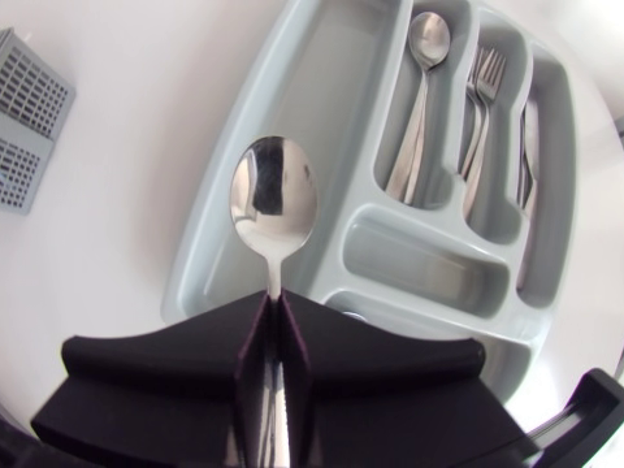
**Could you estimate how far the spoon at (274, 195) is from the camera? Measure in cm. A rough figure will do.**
roughly 9 centimetres

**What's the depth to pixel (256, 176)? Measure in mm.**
roughly 94 millimetres

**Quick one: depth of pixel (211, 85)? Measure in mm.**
roughly 218 millimetres

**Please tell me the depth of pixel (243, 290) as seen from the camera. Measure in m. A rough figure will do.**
roughly 0.20 metres

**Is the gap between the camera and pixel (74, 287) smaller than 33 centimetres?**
yes

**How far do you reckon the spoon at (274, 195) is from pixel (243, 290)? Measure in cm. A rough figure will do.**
roughly 13 centimetres

